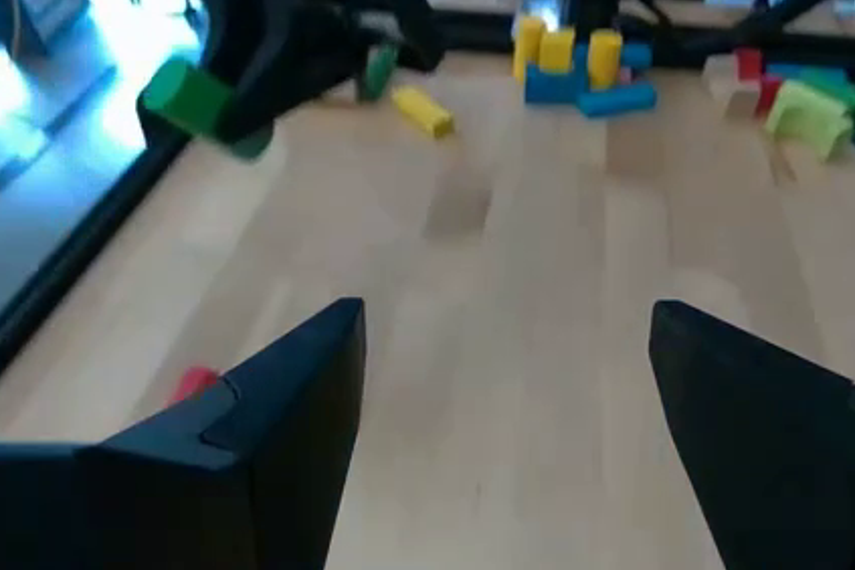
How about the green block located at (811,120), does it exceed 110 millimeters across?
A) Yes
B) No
B
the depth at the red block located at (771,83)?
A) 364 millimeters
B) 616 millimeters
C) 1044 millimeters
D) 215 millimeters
B
